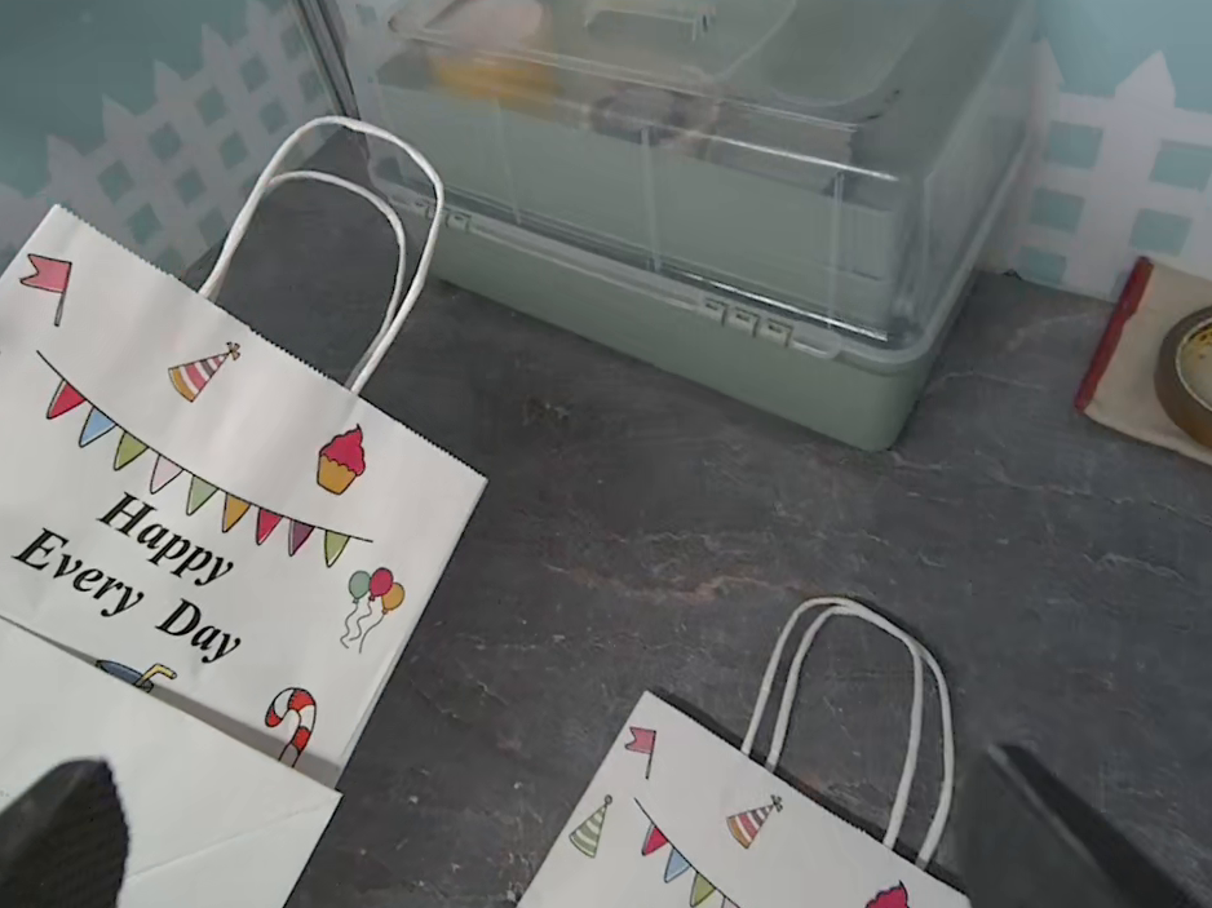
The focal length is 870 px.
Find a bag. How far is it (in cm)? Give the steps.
Position in the image: (127, 478)
Opposite edges: (2, 281), (467, 514)
Apparent size = sqrt((467 - 2)**2 + (514 - 281)**2) = 520 px
Physical size ~ 19.3 cm
Distance from the camera = focal length * physical size / apparent size = 870 * 19.3 / 520 = 32.3 cm
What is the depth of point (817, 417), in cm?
54.7
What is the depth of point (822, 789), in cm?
43.8
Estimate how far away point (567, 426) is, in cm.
62.0
